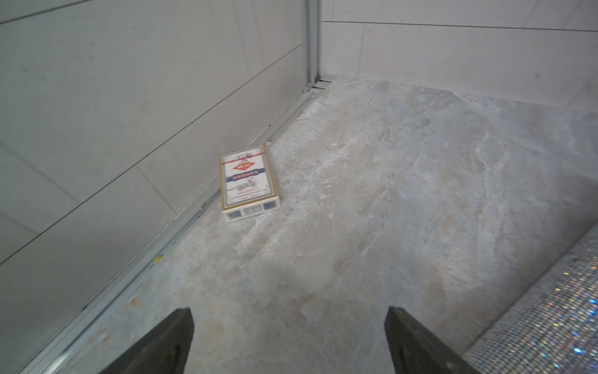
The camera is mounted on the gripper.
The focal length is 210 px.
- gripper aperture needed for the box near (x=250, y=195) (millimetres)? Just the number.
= 55
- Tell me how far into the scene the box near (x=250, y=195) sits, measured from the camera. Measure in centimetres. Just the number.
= 21.3
